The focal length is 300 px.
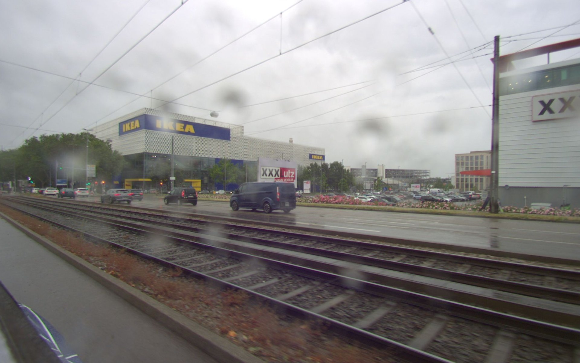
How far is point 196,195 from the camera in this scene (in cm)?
2691

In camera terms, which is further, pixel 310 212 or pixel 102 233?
pixel 310 212

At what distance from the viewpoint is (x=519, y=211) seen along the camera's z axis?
72.7 ft

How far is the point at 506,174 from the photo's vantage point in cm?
5727

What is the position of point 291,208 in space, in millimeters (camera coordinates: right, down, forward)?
(331, 1635, 18129)

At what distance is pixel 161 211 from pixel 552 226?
21.0 meters

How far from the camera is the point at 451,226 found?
500 inches

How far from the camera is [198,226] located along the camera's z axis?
41.7 feet

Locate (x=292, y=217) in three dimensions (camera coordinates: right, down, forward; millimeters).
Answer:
(392, 1895, 15887)

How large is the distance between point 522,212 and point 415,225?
48.9 feet

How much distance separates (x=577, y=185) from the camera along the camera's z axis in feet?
166

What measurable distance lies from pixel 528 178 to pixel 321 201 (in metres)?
45.2

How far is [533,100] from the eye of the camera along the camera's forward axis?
54.3 m

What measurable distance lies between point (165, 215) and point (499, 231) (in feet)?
52.9

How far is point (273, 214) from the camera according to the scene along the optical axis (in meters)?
17.8

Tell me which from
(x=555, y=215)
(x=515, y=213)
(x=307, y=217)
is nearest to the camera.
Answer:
(x=307, y=217)

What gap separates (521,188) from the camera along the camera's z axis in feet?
183

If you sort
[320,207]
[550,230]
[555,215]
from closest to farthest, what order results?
[550,230] → [555,215] → [320,207]

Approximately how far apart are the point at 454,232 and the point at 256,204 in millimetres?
11818

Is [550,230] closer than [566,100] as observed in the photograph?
Yes

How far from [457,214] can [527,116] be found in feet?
164

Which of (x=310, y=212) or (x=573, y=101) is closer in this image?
(x=310, y=212)

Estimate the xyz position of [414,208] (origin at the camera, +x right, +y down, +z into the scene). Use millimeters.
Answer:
(11440, 2403, 26840)
